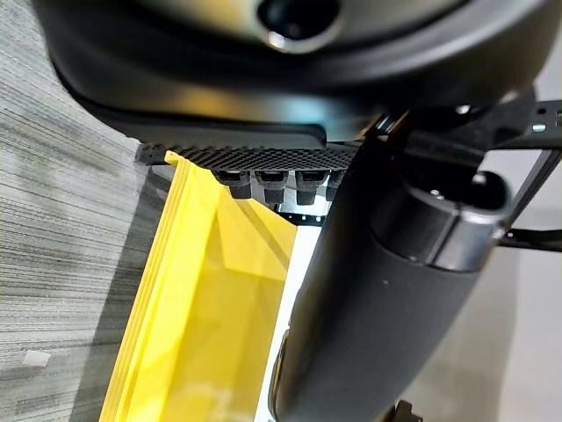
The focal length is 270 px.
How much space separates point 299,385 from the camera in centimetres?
7.5

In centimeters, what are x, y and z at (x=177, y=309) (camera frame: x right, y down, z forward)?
(-20.6, 15.4, 47.0)

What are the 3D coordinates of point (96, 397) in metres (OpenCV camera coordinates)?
(-0.483, 0.428, 0.643)

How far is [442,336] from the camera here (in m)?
0.062

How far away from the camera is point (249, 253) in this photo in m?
0.630

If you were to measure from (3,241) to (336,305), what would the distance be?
2.186 feet

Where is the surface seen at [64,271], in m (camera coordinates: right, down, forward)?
(-0.479, 0.102, 0.552)

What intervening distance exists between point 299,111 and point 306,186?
0.104 meters

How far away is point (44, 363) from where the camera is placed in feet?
1.777

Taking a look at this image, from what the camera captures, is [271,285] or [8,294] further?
[271,285]

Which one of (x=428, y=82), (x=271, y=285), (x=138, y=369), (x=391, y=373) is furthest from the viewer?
(x=271, y=285)

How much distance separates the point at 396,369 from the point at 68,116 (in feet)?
2.283

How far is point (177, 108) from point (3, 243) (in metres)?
0.648

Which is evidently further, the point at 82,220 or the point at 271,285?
the point at 271,285

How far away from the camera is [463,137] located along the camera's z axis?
51 mm

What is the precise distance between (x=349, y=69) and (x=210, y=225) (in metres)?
0.505

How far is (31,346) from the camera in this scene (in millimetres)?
518

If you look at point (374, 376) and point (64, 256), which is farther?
point (64, 256)

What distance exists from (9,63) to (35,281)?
39.4 cm

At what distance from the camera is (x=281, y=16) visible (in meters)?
0.039

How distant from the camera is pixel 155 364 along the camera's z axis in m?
0.445

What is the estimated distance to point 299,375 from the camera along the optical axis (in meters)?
0.074

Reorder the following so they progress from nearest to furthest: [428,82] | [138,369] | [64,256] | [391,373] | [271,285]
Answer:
[428,82] → [391,373] → [138,369] → [64,256] → [271,285]
